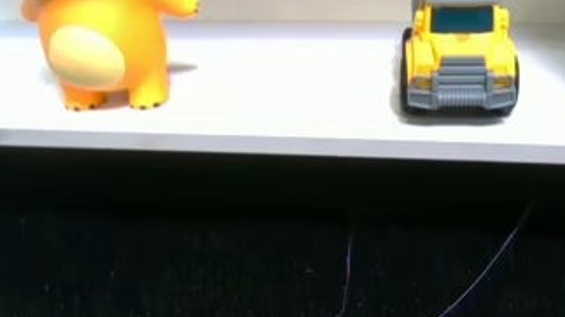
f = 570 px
how far away is the yellow toy truck at pixel (459, 39) from the camera in this shot
Answer:
Somewhere near 28.1 cm.
Relative to the camera, is point (224, 105) farther off than point (511, 81)?
Answer:
Yes.
how far away is point (114, 279) from the camera in this shot
Answer:
Somewhere near 37.5 cm.
Give me the depth of point (312, 275).
Answer:
Maybe 35.3 cm.
I wonder if point (193, 274) is further away from the camera than point (511, 176).
Answer:
No.
How much distance lies between point (224, 105) and point (312, 275), point to point?
Answer:
Looks like 11.6 cm.
distance camera point (205, 84)
Answer:
37.9 cm or so.
